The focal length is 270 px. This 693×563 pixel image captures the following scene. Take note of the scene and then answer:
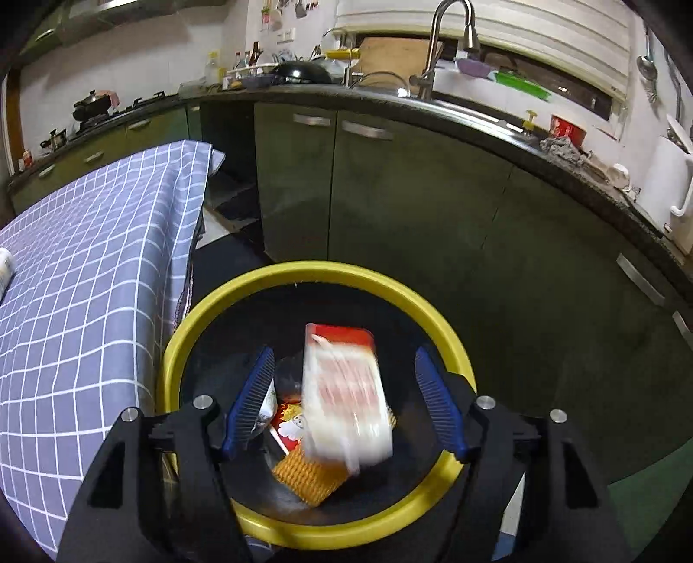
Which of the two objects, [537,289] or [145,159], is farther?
[537,289]

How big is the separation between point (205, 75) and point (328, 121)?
1.819 m

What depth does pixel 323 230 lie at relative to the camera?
2.581ft

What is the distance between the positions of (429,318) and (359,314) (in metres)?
0.072

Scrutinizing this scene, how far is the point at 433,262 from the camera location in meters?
0.559

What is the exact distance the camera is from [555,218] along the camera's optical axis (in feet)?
1.054

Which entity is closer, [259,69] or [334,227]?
[334,227]

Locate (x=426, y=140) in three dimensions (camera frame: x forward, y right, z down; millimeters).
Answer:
(428, 154, -264)

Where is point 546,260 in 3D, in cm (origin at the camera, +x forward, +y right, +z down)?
(36.4, 35.4, -4.0)

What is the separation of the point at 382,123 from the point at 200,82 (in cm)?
193.8

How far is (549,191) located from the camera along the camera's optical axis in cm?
30.9

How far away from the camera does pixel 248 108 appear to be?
29.66 inches

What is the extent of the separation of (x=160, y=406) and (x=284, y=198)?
0.817 m

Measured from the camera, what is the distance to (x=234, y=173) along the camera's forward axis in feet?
3.443

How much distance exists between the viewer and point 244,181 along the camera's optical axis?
3.328ft

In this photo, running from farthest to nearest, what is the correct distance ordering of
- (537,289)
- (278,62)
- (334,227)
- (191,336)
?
(278,62) > (334,227) > (537,289) > (191,336)

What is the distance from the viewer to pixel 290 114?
63.3 centimetres
